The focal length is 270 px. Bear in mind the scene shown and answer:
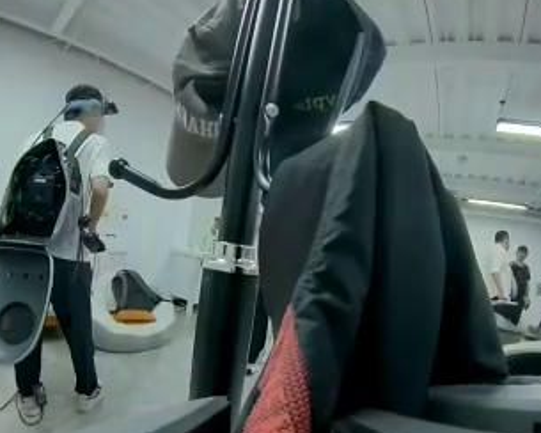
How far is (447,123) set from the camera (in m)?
3.048

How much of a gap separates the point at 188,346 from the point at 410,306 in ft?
8.119

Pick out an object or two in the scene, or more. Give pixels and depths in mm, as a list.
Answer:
- garment [385,265]: 98 mm

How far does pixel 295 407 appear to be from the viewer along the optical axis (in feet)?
0.215

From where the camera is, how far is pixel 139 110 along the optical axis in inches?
112.90

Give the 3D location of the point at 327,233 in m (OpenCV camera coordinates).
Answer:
(0.022, 0.006, 0.102)

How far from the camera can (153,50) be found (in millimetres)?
2633

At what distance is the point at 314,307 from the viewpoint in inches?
3.48

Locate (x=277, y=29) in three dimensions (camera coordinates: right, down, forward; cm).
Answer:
(0.7, -17.2, 22.8)

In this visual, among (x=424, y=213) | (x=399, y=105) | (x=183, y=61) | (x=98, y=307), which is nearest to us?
(x=424, y=213)

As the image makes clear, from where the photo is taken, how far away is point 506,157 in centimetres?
294.7

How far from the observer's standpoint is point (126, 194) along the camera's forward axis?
8.618 feet

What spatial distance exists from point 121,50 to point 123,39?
0.375ft

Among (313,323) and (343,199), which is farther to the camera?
(343,199)

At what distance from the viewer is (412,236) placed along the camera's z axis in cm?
10.2

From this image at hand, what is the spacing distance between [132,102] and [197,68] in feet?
10.288

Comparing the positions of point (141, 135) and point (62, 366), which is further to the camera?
point (141, 135)

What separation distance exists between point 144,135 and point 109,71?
31.69 inches
